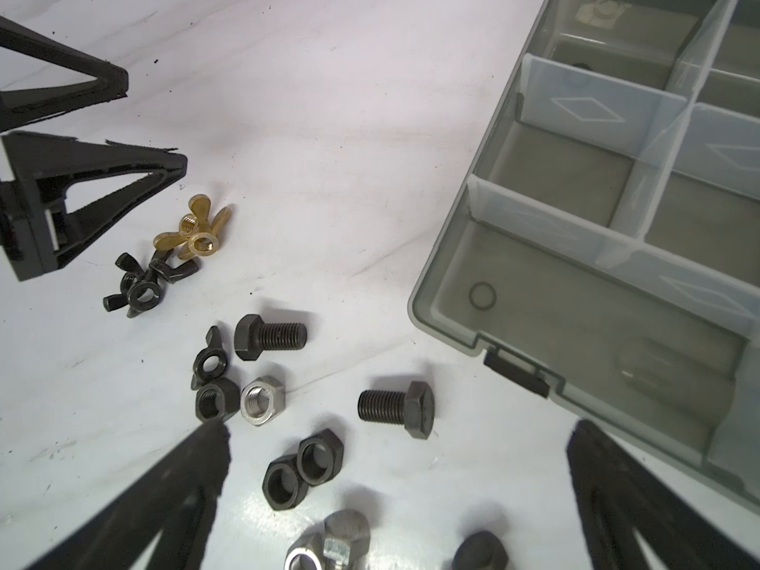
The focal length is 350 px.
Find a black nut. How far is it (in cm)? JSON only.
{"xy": [219, 399], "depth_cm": 22.8}
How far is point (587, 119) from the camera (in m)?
0.188
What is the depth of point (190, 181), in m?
0.279
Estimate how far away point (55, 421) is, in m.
0.262
